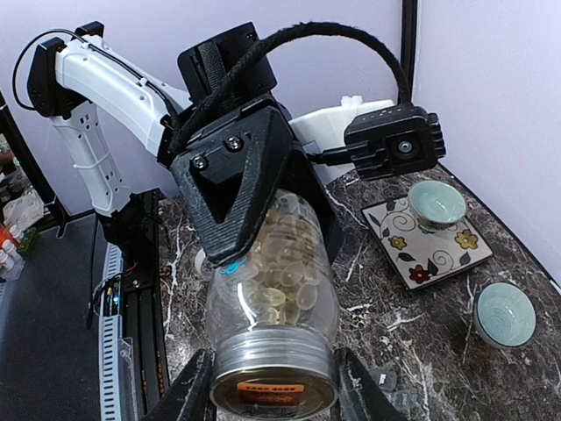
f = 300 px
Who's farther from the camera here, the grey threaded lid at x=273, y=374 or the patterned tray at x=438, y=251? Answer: The patterned tray.
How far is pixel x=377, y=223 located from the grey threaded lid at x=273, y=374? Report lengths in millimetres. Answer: 526 millimetres.
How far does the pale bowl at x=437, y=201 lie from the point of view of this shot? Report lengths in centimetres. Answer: 53.1 centimetres.
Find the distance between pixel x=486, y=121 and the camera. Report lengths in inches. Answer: 20.6 inches.
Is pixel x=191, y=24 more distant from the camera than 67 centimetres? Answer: No.
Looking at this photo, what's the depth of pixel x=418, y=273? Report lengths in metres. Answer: 0.466 metres.
